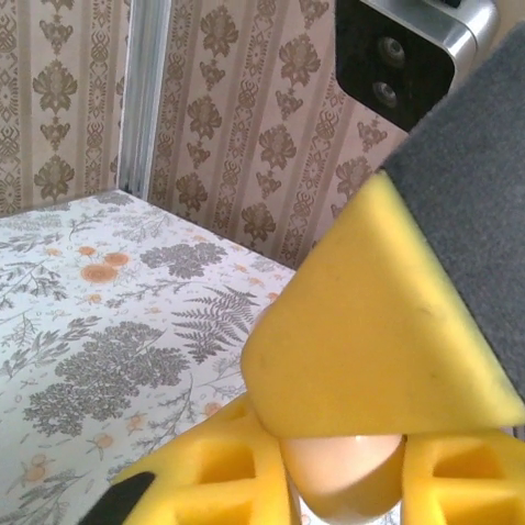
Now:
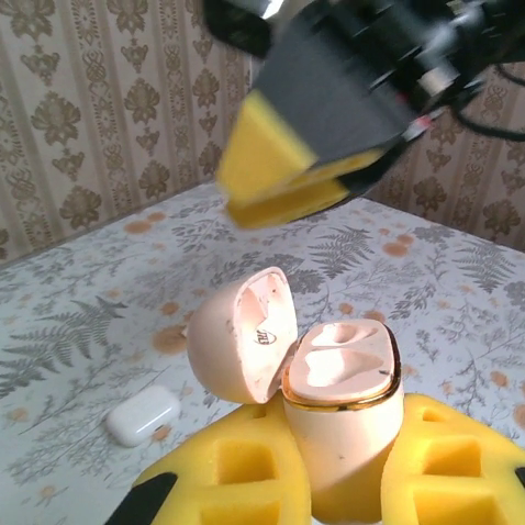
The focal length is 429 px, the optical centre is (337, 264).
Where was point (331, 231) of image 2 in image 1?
[206, 292]
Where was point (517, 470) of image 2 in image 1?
on the gripper
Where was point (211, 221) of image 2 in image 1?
[32, 265]
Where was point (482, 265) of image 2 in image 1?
hidden
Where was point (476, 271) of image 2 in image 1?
hidden
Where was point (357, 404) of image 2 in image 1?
moved
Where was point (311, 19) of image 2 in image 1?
moved
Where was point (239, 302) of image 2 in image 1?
moved
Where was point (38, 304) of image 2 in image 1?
out of view
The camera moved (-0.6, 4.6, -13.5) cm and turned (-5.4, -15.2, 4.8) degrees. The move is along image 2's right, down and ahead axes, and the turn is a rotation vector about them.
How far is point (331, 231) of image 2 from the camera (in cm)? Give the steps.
Same point in image 1: (206, 292)
Lens distortion: small
With the camera's turn undone = (206, 292) rotated by (5.4, 15.2, -4.8) degrees = (325, 257)
Shift in y = 257 - 231 = 26 px
Pixels from centre = 257 - 264 = -7 px
Depth = (focal length × move down - pixels from centre × move ahead) / shift = (429 × 4.6 - (-7) × (-13.5)) / 26 = (1973.4 - 94.5) / 26 = 1878.9 / 26 = 72.3 cm
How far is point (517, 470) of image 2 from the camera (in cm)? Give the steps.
Same point in image 1: it moves with the camera, so can't triangulate
Estimated depth ≈ 6.1 cm
